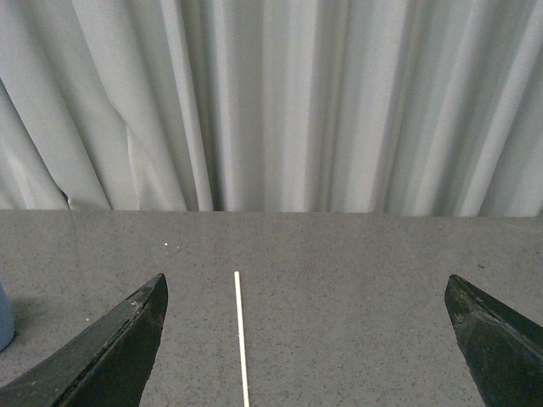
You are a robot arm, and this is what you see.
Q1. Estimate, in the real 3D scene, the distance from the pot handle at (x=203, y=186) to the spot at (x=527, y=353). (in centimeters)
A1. The camera can't see the pot handle from here.

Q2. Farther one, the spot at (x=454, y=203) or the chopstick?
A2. The spot at (x=454, y=203)

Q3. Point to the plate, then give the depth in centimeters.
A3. I can't find the plate in this picture.

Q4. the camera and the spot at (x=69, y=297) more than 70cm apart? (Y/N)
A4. N

